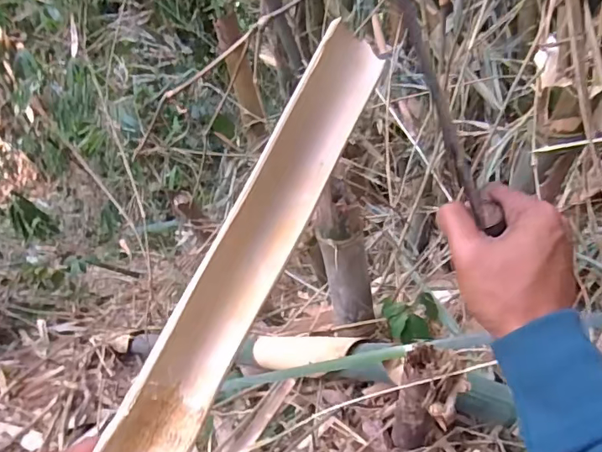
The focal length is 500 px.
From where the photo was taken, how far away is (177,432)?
1.076 feet

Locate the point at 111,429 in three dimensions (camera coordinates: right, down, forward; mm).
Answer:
(-117, 125, 305)

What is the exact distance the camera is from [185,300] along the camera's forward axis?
321 mm

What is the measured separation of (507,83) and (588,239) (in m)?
0.53

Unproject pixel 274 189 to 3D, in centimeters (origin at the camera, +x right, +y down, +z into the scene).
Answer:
(-1.9, -2.6, 35.3)

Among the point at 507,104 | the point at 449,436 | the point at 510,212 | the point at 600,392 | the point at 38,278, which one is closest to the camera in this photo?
the point at 600,392

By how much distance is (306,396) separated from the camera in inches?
37.77

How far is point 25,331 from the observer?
2.02 m

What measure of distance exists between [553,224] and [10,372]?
6.129 feet

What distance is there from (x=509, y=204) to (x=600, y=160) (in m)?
1.03

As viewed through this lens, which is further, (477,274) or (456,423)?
(456,423)

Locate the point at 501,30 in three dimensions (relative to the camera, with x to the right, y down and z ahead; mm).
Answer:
(588, -572, 1454)

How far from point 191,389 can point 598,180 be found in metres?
1.20

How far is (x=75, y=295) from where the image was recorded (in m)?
2.43

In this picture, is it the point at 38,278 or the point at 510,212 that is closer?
the point at 510,212

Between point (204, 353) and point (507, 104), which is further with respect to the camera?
point (507, 104)

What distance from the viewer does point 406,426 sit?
72.6 centimetres

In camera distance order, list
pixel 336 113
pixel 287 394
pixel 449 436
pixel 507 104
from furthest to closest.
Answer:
1. pixel 507 104
2. pixel 287 394
3. pixel 449 436
4. pixel 336 113

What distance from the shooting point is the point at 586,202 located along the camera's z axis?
4.030ft

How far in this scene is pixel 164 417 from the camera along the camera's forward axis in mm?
332

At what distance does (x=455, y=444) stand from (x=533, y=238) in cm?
61.5

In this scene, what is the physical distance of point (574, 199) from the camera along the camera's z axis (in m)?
1.27

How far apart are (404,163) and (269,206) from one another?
1.39 m
